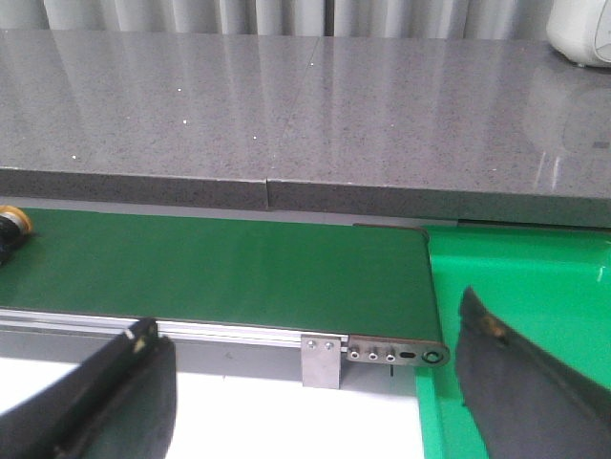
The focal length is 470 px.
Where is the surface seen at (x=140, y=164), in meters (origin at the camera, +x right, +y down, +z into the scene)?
(-0.196, -0.065, 0.574)

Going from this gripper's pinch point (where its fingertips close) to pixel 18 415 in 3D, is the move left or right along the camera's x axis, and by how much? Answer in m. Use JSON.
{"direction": "left", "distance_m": 0.047}

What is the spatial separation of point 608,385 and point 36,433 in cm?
48.5

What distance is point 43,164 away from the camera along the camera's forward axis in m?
0.576

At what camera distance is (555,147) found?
60.2 centimetres

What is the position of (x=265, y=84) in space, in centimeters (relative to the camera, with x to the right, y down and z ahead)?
(-6.3, -22.9, 80.9)

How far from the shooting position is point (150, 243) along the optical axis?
19.03 inches

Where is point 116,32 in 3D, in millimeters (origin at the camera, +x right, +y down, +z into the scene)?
(-433, -434, 1107)

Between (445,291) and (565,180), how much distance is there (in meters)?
0.185

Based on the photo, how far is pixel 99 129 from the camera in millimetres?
658

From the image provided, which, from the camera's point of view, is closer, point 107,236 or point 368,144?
point 107,236

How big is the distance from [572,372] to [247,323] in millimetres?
333

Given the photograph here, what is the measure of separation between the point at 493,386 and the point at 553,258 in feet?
1.718

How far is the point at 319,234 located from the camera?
49.2cm

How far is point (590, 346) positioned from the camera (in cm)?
45.8

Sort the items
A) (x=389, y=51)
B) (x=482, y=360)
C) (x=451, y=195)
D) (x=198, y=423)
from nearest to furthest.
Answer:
1. (x=482, y=360)
2. (x=198, y=423)
3. (x=451, y=195)
4. (x=389, y=51)

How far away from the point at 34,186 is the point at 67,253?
0.161 metres

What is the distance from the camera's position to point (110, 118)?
693 mm

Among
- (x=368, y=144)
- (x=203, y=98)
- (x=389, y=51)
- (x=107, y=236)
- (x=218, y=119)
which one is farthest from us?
(x=389, y=51)

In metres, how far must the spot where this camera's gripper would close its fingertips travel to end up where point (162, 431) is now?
0.040

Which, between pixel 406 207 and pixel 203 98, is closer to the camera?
pixel 406 207

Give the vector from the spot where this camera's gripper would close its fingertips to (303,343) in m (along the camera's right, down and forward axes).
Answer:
(-0.002, 0.073, 0.277)

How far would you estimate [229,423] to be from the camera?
1.318ft

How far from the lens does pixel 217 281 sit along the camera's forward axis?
1.437 ft

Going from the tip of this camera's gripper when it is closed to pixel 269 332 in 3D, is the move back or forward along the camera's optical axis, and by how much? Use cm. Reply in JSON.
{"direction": "forward", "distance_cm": 27.7}

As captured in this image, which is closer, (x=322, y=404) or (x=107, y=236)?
(x=322, y=404)

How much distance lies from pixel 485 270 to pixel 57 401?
537mm
